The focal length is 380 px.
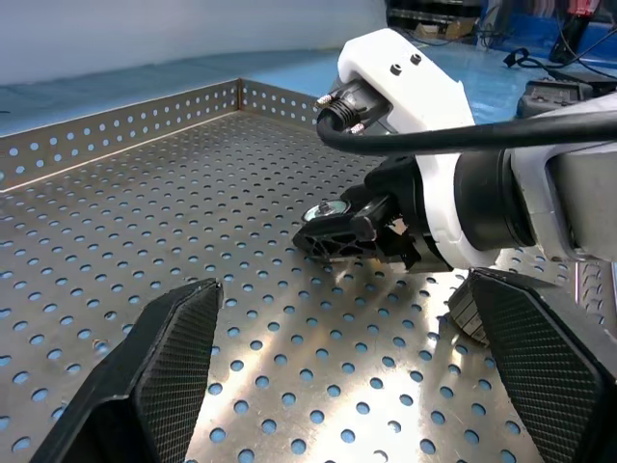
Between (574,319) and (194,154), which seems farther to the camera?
(194,154)

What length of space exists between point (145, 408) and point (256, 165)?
12.15 inches

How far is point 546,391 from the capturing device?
0.072 m

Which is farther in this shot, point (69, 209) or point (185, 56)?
point (185, 56)

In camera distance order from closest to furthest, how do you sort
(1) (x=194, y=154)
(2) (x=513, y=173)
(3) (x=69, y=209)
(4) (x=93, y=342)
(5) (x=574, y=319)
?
(5) (x=574, y=319) < (2) (x=513, y=173) < (4) (x=93, y=342) < (3) (x=69, y=209) < (1) (x=194, y=154)

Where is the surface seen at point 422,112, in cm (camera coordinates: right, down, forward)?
(4.5, -4.8, 14.7)

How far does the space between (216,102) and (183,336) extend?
0.417 meters

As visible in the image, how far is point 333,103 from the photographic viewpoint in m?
0.142

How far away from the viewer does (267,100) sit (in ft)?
1.504

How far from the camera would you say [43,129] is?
29.8 centimetres

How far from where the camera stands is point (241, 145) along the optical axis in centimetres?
39.2

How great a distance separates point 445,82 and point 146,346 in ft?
0.522

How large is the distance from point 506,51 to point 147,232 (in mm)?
1187

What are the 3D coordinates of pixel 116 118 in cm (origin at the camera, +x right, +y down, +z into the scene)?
(-17.8, -10.9, 34.6)

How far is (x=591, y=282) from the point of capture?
0.238 m

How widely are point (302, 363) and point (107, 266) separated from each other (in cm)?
13.4

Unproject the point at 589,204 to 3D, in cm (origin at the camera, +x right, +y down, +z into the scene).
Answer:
(8.8, -1.0, 11.7)

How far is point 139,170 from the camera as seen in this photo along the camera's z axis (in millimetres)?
330

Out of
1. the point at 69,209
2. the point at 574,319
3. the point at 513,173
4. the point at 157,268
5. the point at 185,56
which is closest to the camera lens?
the point at 574,319

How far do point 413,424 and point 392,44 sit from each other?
16.1cm

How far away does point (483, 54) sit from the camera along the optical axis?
1009 mm

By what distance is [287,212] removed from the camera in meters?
0.290
